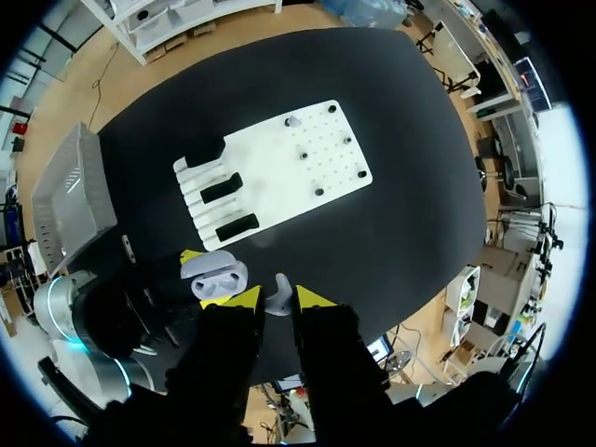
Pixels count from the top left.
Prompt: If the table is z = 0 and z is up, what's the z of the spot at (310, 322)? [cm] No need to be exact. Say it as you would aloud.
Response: Twenty-three centimetres.

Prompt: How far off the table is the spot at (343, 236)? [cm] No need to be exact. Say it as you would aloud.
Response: Zero centimetres.

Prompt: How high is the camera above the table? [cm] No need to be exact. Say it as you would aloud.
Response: Thirty centimetres.

